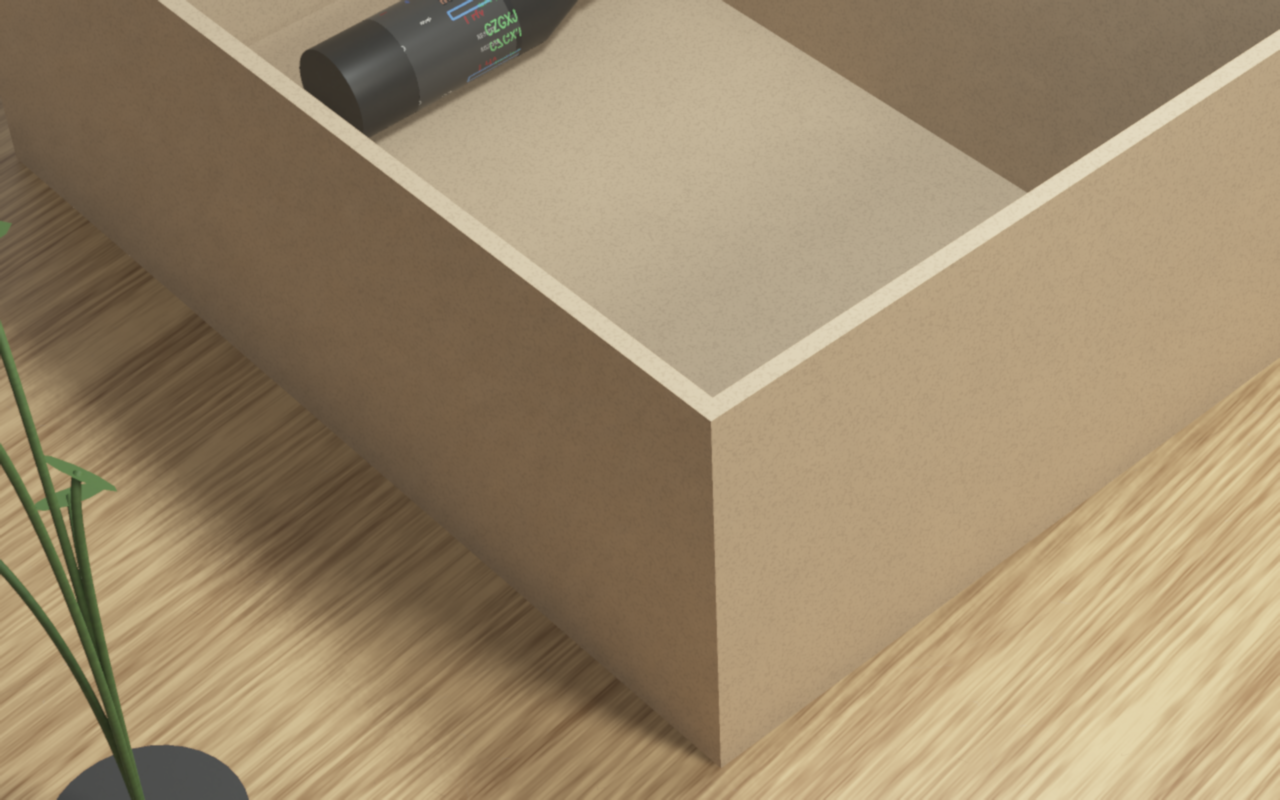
Along the camera's viewing axis, the point at column 857, row 530 is 117 centimetres out.
Going straight from the point at column 857, row 530 to the point at column 1015, row 532 covers 13 centimetres.
The vector from the point at column 694, row 591 to the point at column 739, row 273 has a length of 34 centimetres.
From the camera, the point at column 618, row 320 is more distant than the point at column 694, row 591 by 28 centimetres.
The depth at the point at column 739, row 273 is 144 centimetres.
The range offset of the point at column 695, row 116 beyond the point at column 1094, row 554 is 25 centimetres.
The Euclidean distance from the point at column 618, row 320 to the point at column 1094, row 554 measures 29 centimetres.
